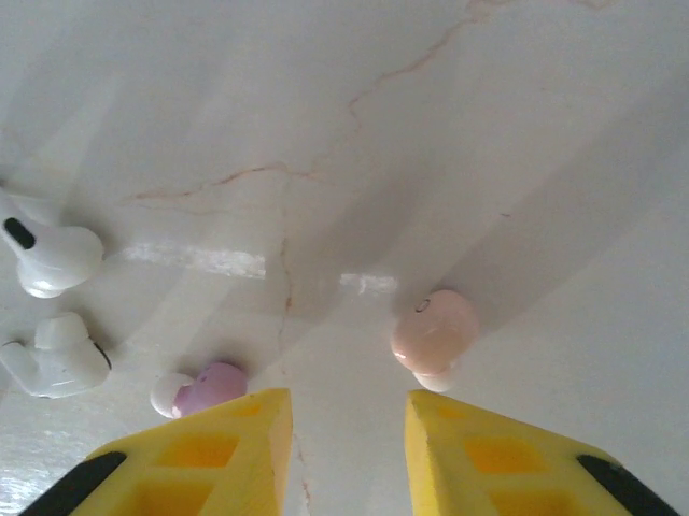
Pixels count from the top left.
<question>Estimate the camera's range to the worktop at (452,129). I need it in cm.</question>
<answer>around 8.6cm</answer>
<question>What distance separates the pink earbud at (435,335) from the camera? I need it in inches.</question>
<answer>around 4.0in</answer>
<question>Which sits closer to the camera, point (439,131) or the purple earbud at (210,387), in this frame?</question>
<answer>point (439,131)</answer>
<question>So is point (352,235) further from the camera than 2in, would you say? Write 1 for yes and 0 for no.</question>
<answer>1</answer>
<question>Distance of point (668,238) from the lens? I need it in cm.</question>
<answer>around 9.2cm</answer>
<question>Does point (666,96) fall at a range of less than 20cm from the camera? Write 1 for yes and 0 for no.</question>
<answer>1</answer>
